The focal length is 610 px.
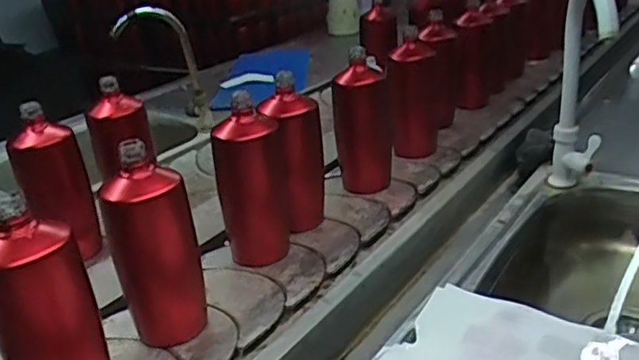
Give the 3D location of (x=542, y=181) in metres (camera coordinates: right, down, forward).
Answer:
(0.344, 0.003, 0.941)

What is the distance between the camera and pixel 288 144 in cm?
78.6

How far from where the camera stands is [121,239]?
598mm

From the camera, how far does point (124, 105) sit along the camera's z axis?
2.885 ft

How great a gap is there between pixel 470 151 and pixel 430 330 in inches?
19.46

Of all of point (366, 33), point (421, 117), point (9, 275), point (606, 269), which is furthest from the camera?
point (366, 33)

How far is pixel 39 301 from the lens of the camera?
504 mm

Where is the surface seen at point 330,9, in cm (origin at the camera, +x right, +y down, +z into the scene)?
(5.1, -75.7, 270.6)

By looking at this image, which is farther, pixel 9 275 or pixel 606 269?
pixel 606 269

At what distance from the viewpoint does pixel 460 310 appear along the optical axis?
24.37 inches

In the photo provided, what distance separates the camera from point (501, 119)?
114.2cm

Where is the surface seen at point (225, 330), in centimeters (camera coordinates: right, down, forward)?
(-9.9, 15.8, 64.2)

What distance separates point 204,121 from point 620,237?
916 mm

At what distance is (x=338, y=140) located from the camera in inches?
37.77

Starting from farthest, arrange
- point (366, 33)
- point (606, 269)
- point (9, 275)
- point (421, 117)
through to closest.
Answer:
point (366, 33)
point (421, 117)
point (606, 269)
point (9, 275)

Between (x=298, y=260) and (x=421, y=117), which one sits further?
(x=421, y=117)

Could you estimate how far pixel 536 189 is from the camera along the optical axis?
92.6 cm

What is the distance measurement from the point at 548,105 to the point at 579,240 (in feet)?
1.338

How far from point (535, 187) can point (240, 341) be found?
0.538 meters

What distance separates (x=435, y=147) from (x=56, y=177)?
1.998ft

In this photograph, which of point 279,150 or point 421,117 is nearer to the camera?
point 279,150

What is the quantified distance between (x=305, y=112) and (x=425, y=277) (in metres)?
0.259

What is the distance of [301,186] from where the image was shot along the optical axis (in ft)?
2.687
